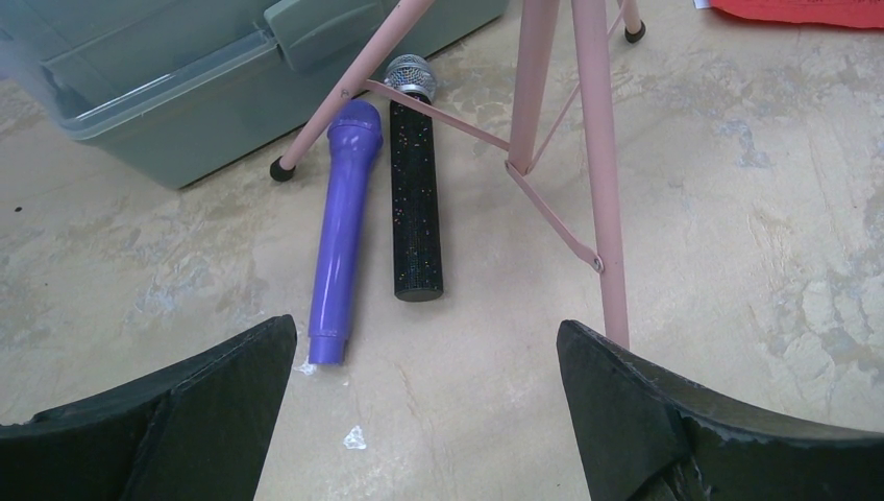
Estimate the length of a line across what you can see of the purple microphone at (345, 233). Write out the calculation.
Physical span ≈ 22.9 cm
Opposite edges: (333, 363), (358, 100)
Apparent span = √((358 - 333)² + (363 - 100)²) = 264 px
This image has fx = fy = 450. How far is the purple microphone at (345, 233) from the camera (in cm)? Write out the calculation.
Depth = focal length × physical span / apparent span = 450 × 22.9 / 264 = 39.0 cm
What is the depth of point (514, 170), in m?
0.358
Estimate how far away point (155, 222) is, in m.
0.420
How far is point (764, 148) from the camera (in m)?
0.408
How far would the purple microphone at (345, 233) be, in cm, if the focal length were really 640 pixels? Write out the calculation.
Depth = focal length × physical span / apparent span = 640 × 22.9 / 264 = 55.5 cm
